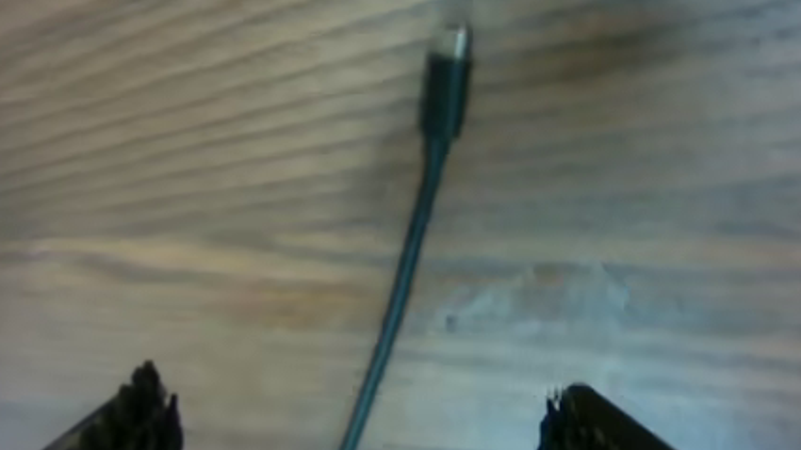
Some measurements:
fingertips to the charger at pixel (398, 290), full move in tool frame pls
right by 0.2 in, down by 1.1 in and forward by 3.0 in
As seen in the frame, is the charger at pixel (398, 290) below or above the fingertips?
above
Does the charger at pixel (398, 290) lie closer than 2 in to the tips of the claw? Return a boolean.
false
